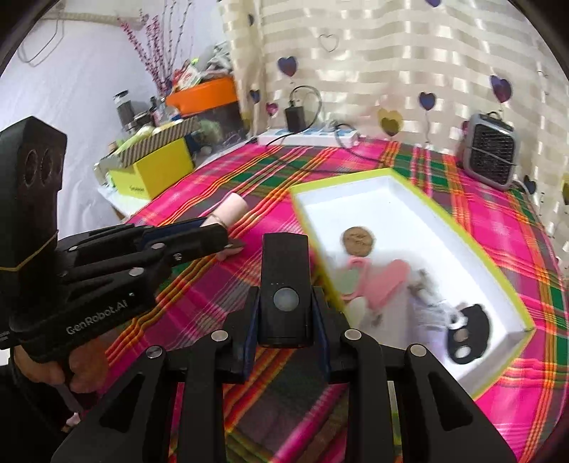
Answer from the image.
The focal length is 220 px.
In camera coordinates, point x=315, y=374 has a depth of 136 mm.
The depth at point x=170, y=87 is 616 mm.
Between point x=196, y=251 and point x=214, y=59, the one that comes first in depth is point x=196, y=251.
The range from the camera to point x=176, y=204 is 374 mm.
